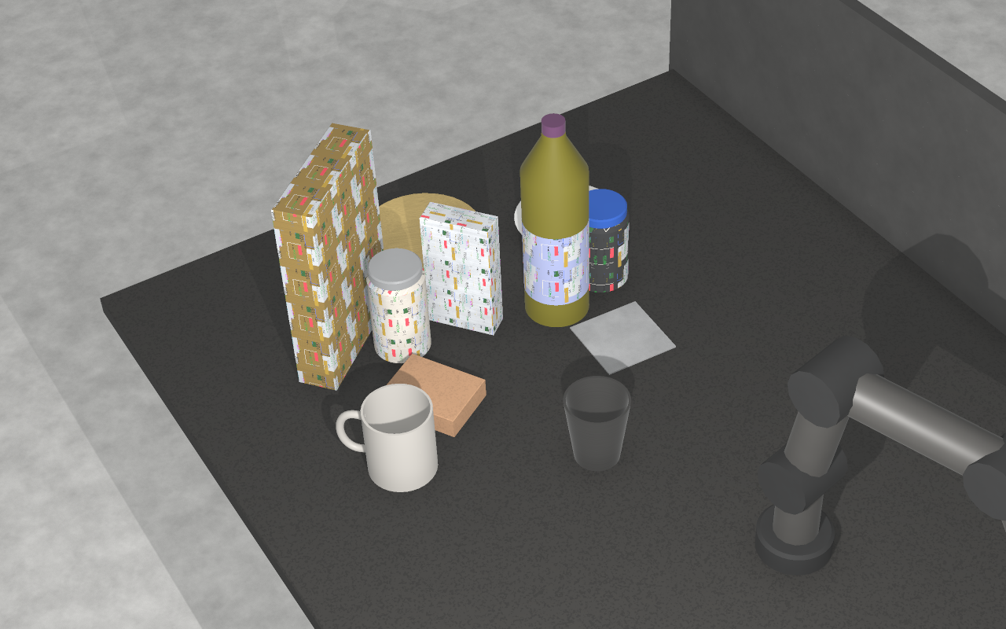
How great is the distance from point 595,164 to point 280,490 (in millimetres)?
758

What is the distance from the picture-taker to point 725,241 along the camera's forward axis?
2.425 meters

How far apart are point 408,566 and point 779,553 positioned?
1.417 feet

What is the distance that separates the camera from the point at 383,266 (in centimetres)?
219.0

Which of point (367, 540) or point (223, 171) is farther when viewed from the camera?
point (223, 171)

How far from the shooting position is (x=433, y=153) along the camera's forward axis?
3732 millimetres

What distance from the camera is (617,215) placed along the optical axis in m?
2.271

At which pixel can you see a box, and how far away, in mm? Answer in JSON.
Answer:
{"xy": [329, 253], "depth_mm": 2113}

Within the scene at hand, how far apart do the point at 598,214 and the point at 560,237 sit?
9.8cm

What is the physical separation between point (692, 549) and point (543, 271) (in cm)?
43.8

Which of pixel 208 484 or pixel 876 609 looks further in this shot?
pixel 208 484

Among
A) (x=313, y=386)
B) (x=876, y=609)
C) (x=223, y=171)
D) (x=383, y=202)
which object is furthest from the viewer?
(x=223, y=171)

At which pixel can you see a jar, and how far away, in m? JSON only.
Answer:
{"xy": [607, 240], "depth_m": 2.284}

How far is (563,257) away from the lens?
2224mm

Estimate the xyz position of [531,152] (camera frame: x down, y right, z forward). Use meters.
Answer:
(-0.205, 0.036, 2.163)

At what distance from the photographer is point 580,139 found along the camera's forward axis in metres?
2.613

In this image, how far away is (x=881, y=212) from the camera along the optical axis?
2.400m

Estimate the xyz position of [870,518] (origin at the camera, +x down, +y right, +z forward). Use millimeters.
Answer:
(243, 438, 2042)

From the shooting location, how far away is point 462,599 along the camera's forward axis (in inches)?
77.76
